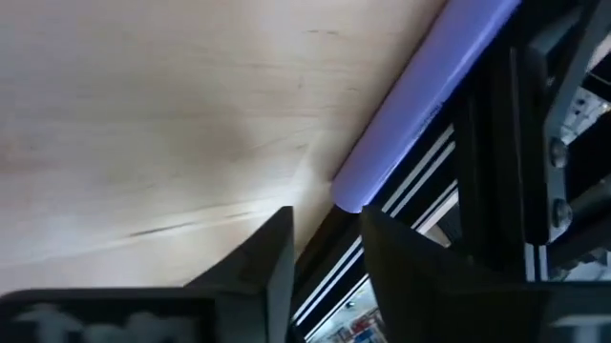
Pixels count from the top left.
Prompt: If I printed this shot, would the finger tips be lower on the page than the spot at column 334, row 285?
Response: no

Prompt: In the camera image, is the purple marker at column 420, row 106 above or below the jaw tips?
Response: above

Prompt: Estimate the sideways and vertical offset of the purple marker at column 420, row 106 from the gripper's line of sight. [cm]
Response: 3 cm to the right / 4 cm up

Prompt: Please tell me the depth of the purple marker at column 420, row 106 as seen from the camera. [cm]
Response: 11 cm

